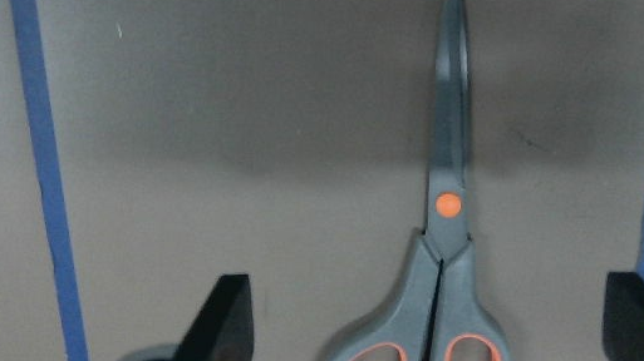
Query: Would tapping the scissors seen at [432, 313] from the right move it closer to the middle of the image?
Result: yes
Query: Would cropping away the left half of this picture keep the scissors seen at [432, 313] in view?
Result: yes
